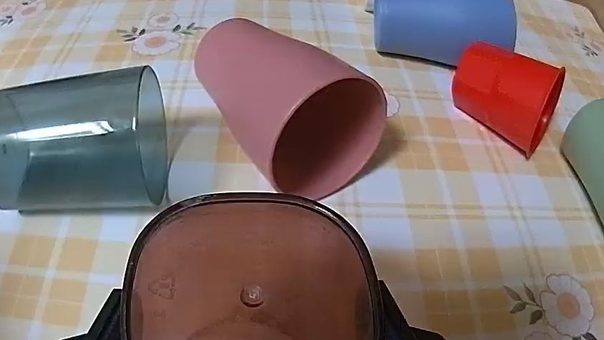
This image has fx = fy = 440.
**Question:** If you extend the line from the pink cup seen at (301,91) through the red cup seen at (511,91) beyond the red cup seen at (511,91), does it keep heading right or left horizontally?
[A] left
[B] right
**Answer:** [B] right

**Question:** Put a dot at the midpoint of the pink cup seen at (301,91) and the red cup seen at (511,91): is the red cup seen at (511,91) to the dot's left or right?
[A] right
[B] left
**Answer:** [A] right

